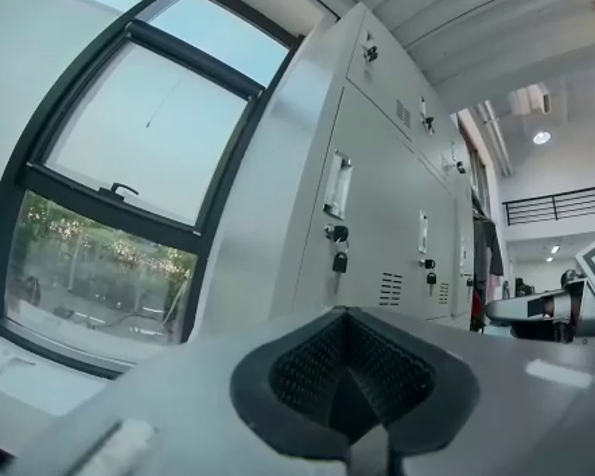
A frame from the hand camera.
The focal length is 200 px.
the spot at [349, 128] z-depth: 30.4 centimeters.
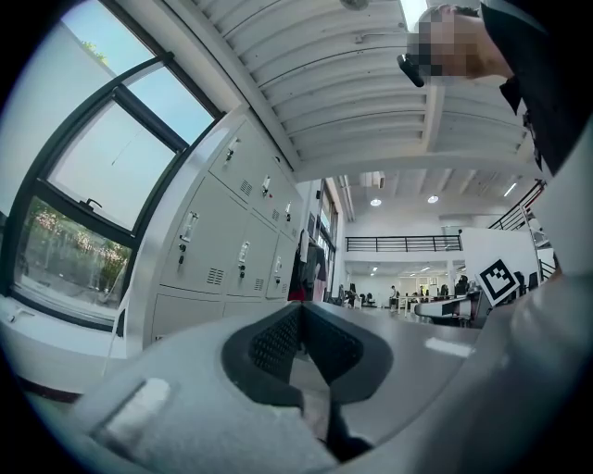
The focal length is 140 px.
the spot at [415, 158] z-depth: 132.5 centimeters.
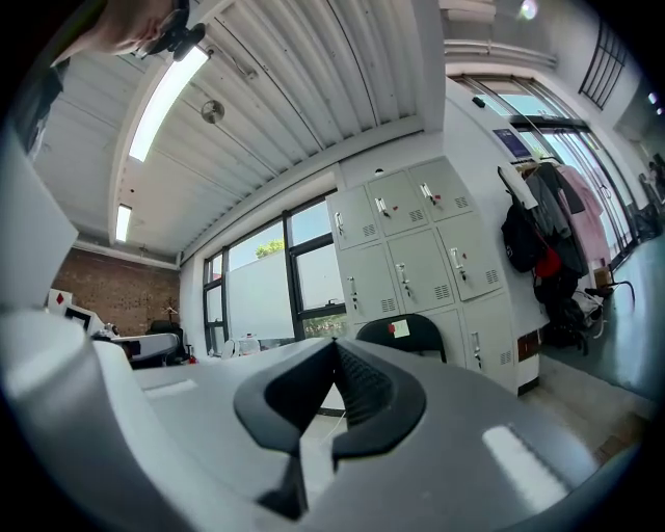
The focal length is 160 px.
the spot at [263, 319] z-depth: 201.8 centimeters.
